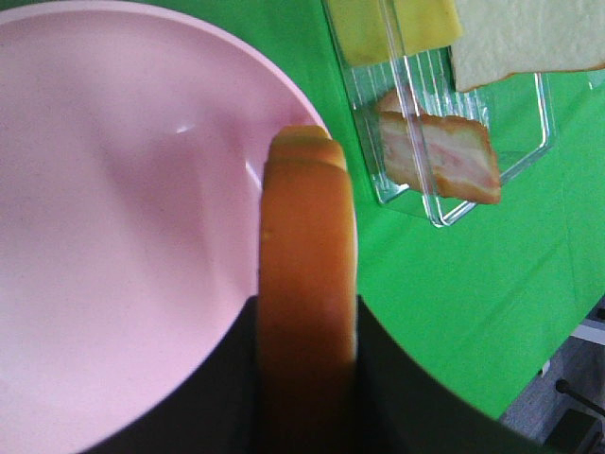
the point at (112,62) depth estimate: 181mm
the point at (46,183) depth estimate: 176mm
the crust at pixel (306,284) depth estimate: 82mm
the point at (311,266) depth estimate: 83mm
the point at (491,329) depth estimate: 383mm
the point at (344,272) depth estimate: 84mm
